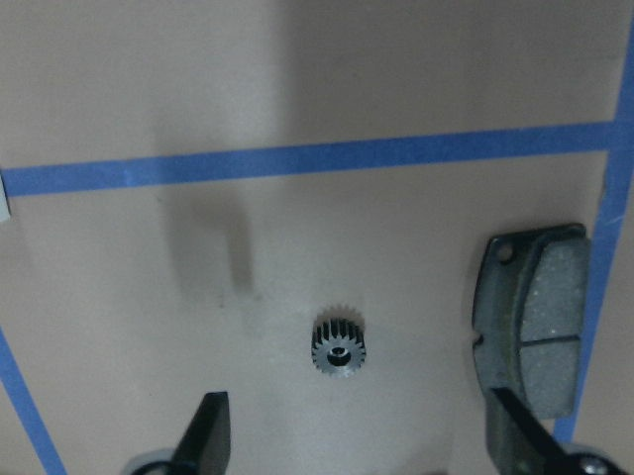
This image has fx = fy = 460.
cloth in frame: N
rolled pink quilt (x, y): can't see any rolled pink quilt
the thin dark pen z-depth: not in frame
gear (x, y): (337, 344)
